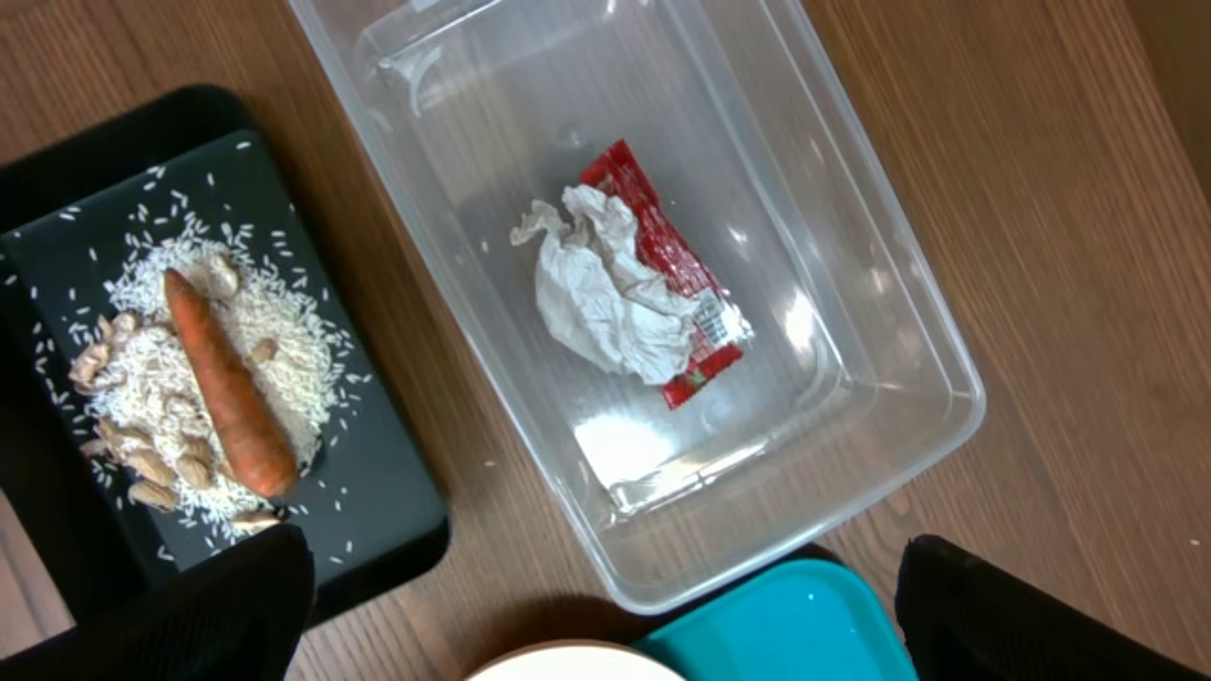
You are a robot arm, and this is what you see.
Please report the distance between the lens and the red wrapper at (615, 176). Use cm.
About 30.3 centimeters.
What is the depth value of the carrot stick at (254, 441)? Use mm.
About 315 millimeters.
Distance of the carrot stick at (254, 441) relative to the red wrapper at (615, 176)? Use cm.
About 22.9 centimeters.
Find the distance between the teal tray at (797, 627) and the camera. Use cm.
About 37.0 centimeters.
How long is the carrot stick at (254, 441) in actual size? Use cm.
About 12.8 centimeters.
